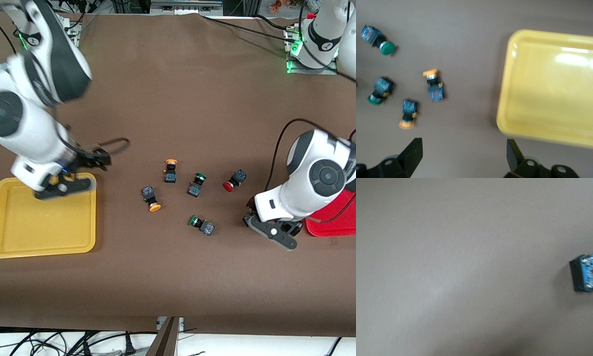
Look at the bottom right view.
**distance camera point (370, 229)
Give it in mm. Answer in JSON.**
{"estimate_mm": 269}

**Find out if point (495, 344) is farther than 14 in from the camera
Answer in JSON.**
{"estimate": false}

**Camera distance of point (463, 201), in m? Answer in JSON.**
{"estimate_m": 0.276}

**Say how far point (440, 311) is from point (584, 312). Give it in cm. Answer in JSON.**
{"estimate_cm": 15.1}

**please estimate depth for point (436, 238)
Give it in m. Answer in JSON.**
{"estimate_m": 0.270}

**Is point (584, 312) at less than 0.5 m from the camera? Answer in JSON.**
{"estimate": true}

